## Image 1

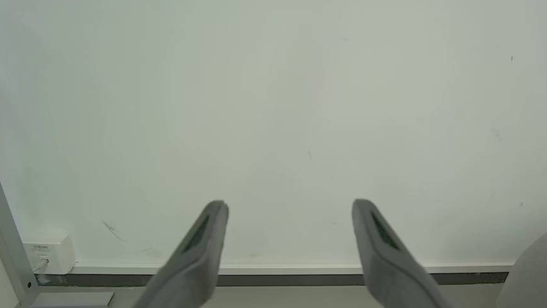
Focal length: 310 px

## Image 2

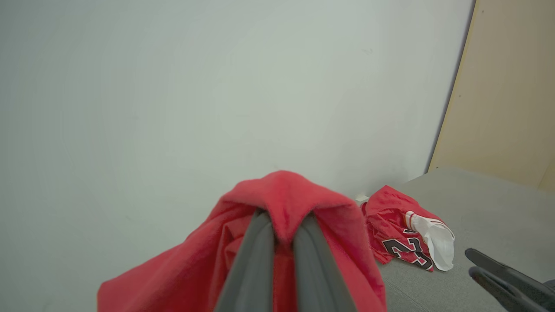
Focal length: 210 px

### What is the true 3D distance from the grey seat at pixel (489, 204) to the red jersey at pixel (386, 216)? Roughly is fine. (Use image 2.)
18 in

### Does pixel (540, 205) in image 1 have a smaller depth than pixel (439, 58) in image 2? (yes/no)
yes

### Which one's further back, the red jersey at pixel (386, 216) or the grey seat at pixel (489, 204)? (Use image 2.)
the grey seat

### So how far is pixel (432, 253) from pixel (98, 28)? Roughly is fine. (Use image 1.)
36 in

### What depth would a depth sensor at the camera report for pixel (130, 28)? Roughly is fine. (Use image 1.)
24 in

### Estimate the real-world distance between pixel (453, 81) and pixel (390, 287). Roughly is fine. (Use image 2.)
61 in

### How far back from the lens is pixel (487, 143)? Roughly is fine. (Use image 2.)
49 in

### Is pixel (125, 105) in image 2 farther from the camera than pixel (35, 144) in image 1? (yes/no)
no

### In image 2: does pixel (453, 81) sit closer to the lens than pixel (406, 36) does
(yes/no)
no

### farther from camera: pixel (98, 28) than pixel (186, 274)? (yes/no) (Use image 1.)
yes

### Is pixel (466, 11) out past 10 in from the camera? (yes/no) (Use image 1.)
yes

